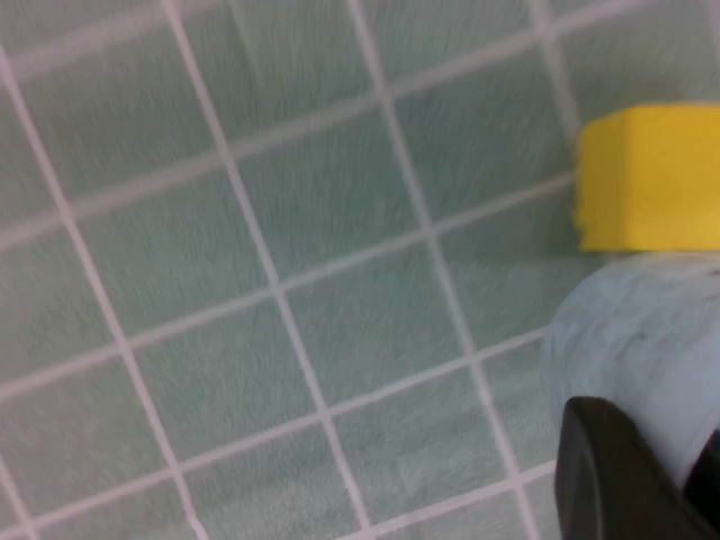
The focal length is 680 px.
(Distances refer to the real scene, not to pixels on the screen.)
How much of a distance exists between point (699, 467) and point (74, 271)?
0.631 feet

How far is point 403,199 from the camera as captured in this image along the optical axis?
8.95 inches

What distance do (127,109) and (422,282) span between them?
111 millimetres

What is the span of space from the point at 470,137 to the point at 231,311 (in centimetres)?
9.8

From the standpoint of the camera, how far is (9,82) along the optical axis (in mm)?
218

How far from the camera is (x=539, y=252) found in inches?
9.06

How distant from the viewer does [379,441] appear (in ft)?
0.761

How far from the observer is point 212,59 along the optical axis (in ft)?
0.723

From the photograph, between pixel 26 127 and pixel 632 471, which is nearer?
pixel 632 471

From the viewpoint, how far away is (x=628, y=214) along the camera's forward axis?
0.601ft

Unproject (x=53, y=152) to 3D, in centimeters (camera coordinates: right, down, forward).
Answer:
(-9.9, -4.0, 22.0)

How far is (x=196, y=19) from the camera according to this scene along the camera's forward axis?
219mm

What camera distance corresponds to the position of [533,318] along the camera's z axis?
0.232m

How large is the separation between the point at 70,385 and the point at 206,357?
4.5 centimetres

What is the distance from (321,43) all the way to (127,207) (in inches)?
3.23

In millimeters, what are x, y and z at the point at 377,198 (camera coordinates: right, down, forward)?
(5, -27, 227)

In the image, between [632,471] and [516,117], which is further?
[516,117]

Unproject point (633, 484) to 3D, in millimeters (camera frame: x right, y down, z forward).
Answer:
(34, 26, 86)

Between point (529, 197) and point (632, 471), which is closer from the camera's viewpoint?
point (632, 471)

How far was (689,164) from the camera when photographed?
18.3cm

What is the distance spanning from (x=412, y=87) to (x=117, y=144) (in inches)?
3.82
